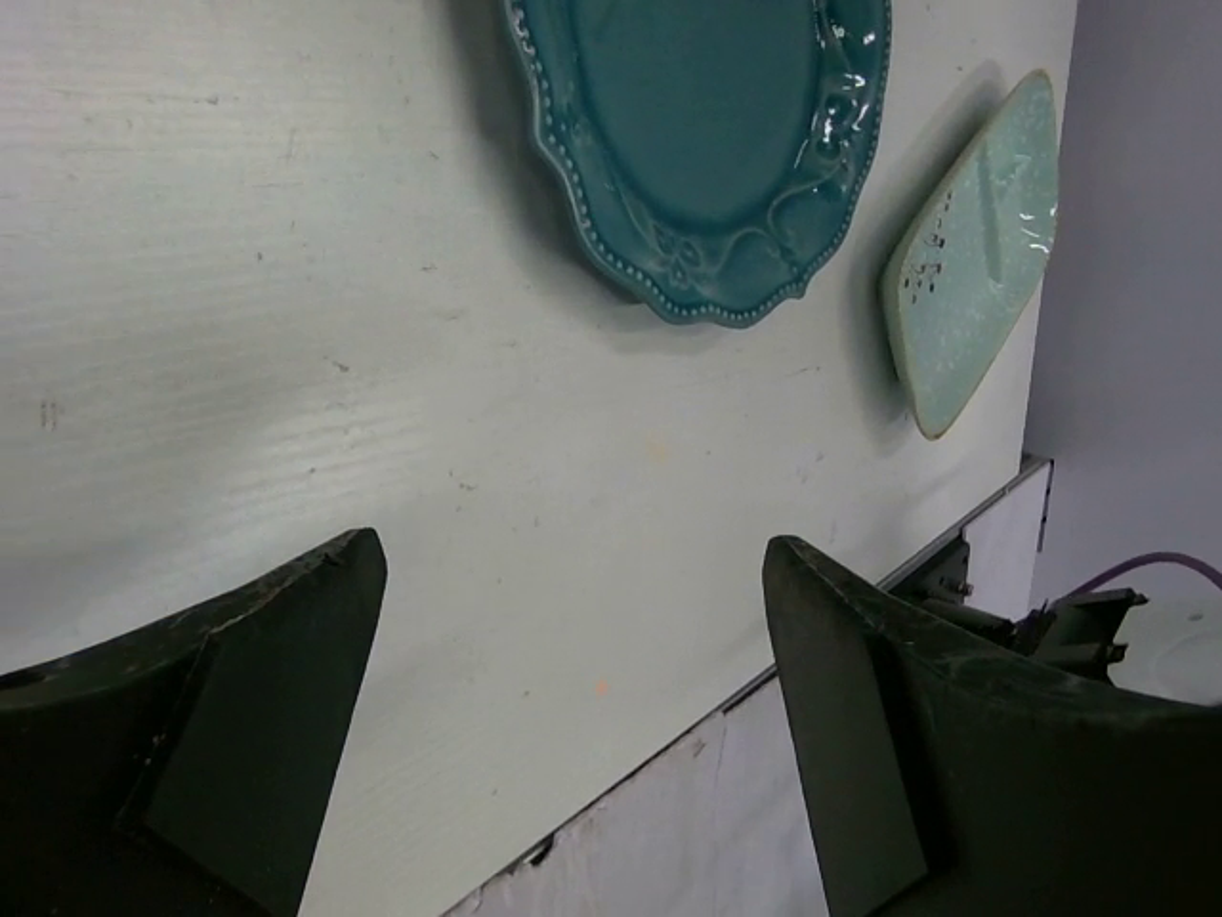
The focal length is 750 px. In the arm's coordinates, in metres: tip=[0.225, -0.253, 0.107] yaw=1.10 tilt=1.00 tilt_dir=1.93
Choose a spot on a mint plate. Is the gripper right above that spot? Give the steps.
Mint plate: pixel (970, 249)
Going straight down, the gripper lands at: (350, 478)
Offset right in the picture ≈ 0.396 m
Offset up in the picture ≈ 0.080 m
Picture right, in the arm's axes = (cos(yaw), sin(yaw)) = (cos(1.10), sin(1.10)) = (0.454, 0.891)
Picture up, in the arm's axes = (-sin(yaw), cos(yaw)) = (-0.891, 0.454)
Move = offset right × picture right + offset up × picture up = 0.396 × (0.454, 0.891) + 0.080 × (-0.891, 0.454) = (0.109, 0.389) m
Target = tip + move = (0.225, -0.253) + (0.109, 0.389) = (0.334, 0.136) m
Length of the move = √(0.109² + 0.389²) = 0.404 m
Lined up (within 0.02 m)? 0.404 ≥ 0.02, so no
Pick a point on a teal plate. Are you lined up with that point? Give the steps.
Teal plate: pixel (707, 146)
Going straight down, the gripper lands at: (350, 478)
Offset right in the picture ≈ 0.139 m
Offset up in the picture ≈ 0.104 m
Picture right, in the arm's axes = (cos(yaw), sin(yaw)) = (cos(1.10), sin(1.10)) = (0.454, 0.891)
Picture up, in the arm's axes = (-sin(yaw), cos(yaw)) = (-0.891, 0.454)
Move = offset right × picture right + offset up × picture up = 0.139 × (0.454, 0.891) + 0.104 × (-0.891, 0.454) = (-0.030, 0.171) m
Target = tip + move = (0.225, -0.253) + (-0.030, 0.171) = (0.195, -0.082) m
Length of the move = √((-0.030)² + 0.171²) = 0.174 m
Lined up (within 0.02 m)? 0.174 ≥ 0.02, so no
